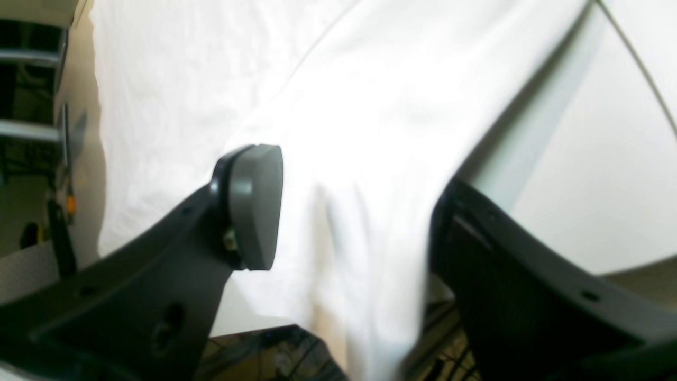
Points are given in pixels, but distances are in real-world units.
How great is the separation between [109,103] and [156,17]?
24.9 cm

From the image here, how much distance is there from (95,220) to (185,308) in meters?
0.722

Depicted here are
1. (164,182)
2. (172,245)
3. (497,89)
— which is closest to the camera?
(172,245)

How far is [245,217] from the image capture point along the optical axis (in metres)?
0.085

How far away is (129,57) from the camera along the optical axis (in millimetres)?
421

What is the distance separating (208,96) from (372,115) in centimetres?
19.1

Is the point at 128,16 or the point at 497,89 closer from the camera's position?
the point at 497,89

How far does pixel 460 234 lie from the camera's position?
0.263ft

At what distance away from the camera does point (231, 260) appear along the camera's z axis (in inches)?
3.59

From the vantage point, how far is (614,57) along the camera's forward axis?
3.38 inches

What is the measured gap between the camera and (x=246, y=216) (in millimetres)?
85

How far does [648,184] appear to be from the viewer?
0.268 ft

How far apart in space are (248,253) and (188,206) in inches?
0.89

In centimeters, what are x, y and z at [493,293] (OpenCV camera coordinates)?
(3.7, 2.5, 7.0)

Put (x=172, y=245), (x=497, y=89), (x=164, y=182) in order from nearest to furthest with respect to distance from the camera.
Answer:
(x=172, y=245) → (x=497, y=89) → (x=164, y=182)

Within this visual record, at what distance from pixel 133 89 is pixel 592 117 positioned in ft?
1.654

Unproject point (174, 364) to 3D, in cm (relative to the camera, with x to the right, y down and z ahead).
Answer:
(-3.9, 4.2, 6.9)

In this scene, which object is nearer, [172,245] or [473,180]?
[172,245]

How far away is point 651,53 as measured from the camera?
80 mm

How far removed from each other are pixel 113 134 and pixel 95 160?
170 millimetres

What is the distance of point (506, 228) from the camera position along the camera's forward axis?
0.070 metres

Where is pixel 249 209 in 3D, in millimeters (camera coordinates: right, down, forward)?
(-26, 5, 84)

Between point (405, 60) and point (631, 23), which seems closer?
point (631, 23)
